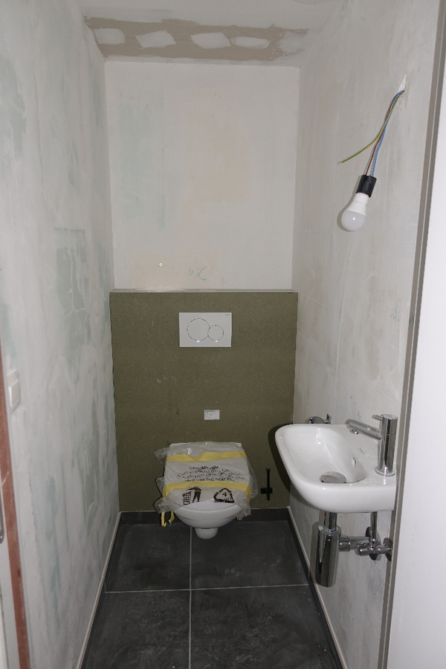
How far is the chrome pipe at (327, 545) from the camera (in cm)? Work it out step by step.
Endpoints: (331, 512), (323, 587)
Real span ≈ 19.9 cm
Span in the image = √((331 - 323)² + (587 - 512)²) = 75 px
Focal length ≈ 450 px
Distance = focal length × real span / span in the image = 450 × 19.9 / 75 = 119.4 cm
